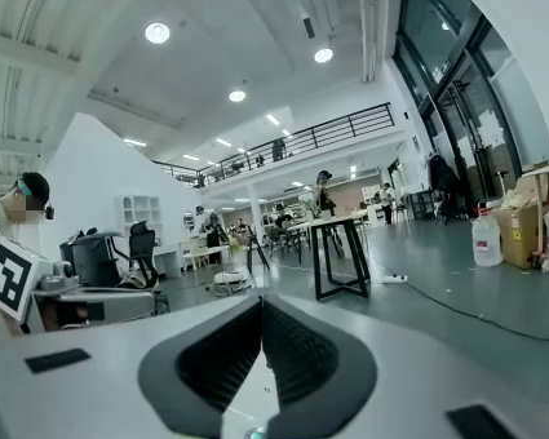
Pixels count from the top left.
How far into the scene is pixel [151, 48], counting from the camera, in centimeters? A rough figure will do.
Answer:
312
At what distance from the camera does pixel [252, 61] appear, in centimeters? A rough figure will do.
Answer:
447
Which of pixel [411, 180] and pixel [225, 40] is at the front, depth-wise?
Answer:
pixel [225, 40]
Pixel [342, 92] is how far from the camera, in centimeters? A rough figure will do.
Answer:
537
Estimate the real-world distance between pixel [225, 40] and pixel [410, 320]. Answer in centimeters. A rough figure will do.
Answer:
610
